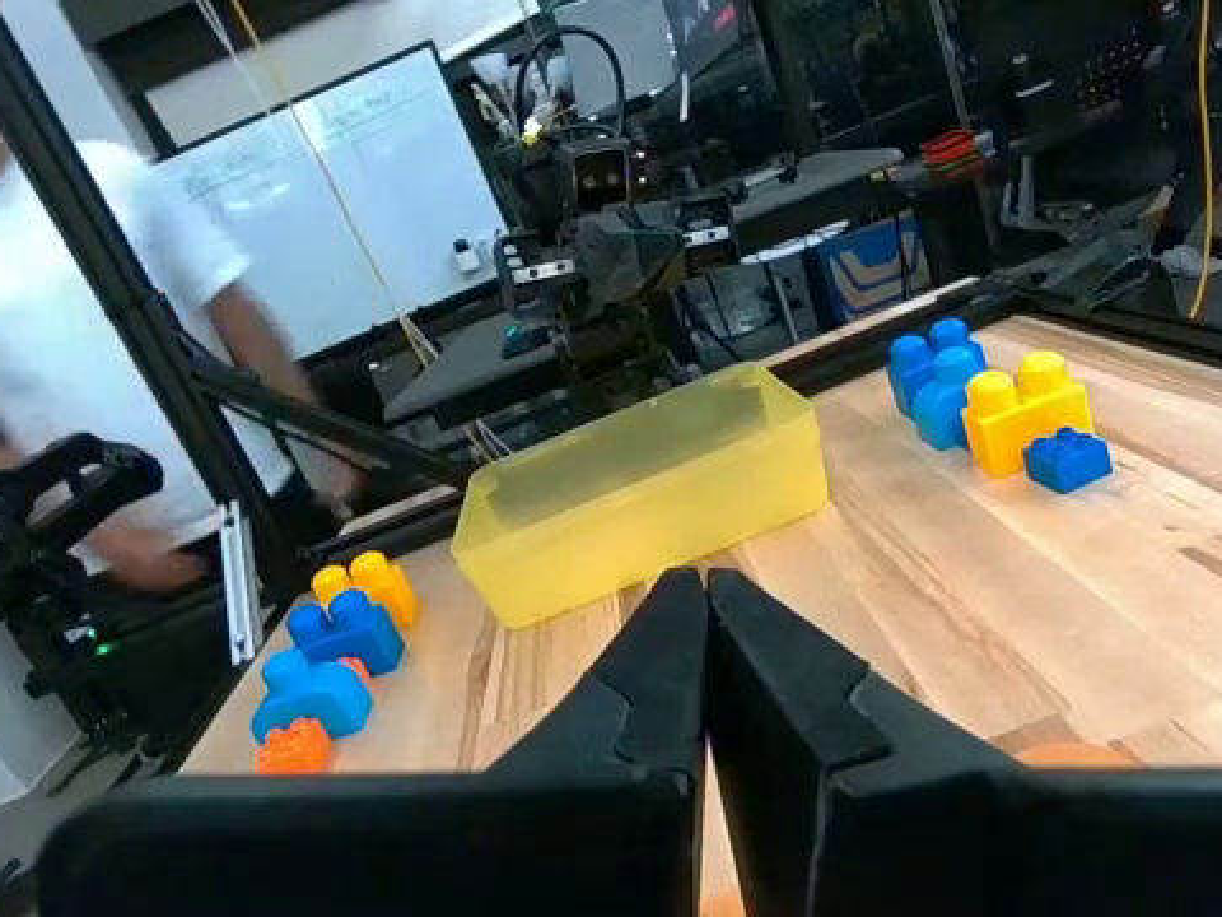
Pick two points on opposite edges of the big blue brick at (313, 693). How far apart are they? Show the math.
True span ~ 5.8 cm
Opposite edges: (268, 697), (367, 690)
Apparent span = sqrt((367 - 268)**2 + (697 - 690)**2) = 99 px
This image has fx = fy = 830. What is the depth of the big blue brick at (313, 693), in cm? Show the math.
Distance from the camera = focal length * true span / apparent span = 830 * 5.8 / 99 = 48.6 cm
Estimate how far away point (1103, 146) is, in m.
2.533
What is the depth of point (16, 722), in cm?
279.1
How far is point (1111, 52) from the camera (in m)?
2.218
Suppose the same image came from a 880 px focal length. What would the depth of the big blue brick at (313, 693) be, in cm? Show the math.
Distance from the camera = focal length * true span / apparent span = 880 * 5.8 / 99 = 51.6 cm
